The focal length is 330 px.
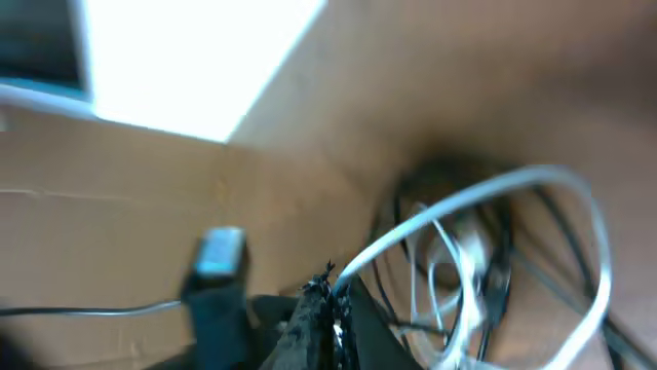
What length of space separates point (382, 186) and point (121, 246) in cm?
74.9

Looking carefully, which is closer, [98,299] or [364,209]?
[364,209]

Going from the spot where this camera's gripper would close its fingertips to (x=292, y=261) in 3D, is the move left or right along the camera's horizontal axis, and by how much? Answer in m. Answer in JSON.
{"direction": "left", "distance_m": 0.054}

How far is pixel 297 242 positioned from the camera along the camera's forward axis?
0.53m

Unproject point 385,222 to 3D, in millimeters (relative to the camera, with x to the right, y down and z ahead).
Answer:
(64, 42, 358)

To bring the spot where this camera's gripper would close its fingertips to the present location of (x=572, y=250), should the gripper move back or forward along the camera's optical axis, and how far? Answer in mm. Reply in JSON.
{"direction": "forward", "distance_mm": 113}

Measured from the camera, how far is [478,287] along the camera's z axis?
0.840ft

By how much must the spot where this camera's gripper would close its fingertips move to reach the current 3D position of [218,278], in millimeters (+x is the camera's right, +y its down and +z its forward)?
(-65, 23, 108)

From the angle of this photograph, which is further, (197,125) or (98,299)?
(197,125)

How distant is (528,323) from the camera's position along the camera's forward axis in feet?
0.73

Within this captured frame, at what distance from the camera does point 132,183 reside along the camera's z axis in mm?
885

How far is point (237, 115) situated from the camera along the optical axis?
2.944ft

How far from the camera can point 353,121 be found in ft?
1.43

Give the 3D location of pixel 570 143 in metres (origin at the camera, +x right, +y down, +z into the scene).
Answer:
(0.160, -0.026, 0.216)

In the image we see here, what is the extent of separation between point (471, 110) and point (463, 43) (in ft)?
0.22

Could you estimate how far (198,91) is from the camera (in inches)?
31.37

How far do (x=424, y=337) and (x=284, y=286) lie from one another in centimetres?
29.4

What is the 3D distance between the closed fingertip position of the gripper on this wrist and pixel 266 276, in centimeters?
54.3

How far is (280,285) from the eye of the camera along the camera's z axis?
55.4cm

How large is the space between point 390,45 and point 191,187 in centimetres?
75.8

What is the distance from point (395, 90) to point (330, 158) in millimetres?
143

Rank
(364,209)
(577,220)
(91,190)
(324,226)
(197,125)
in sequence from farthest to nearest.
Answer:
(197,125) > (91,190) > (324,226) > (364,209) > (577,220)

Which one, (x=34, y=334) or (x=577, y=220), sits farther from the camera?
(x=34, y=334)

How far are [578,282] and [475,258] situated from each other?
0.230ft

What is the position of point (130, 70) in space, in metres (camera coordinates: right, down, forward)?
(-0.426, -0.247, 0.722)

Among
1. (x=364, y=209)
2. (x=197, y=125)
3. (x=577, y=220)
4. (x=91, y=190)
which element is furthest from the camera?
(x=197, y=125)

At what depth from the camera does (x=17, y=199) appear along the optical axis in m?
0.75
